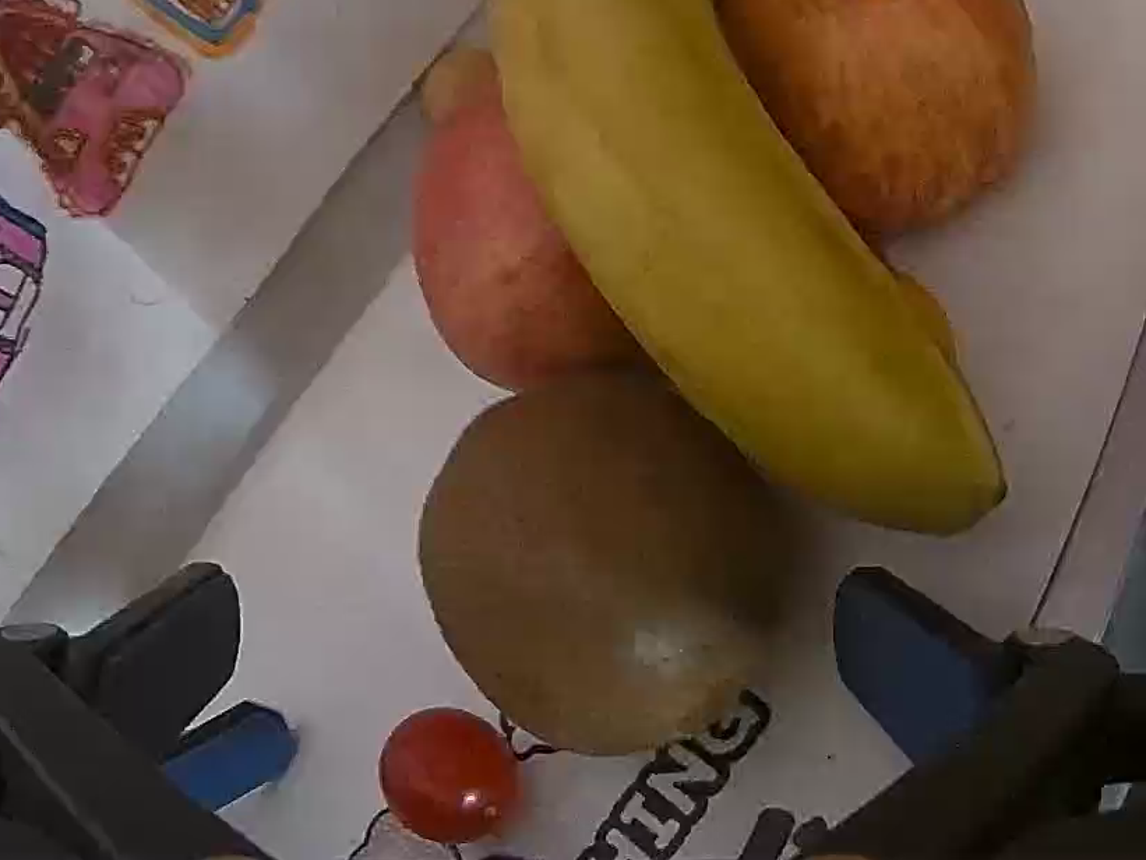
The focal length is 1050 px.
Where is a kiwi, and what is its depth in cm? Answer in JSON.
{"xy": [602, 557], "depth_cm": 14.9}
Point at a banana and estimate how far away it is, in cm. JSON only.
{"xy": [707, 222], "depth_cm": 13.1}
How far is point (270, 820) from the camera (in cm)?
20.6
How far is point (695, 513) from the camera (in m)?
0.149
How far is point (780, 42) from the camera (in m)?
0.171
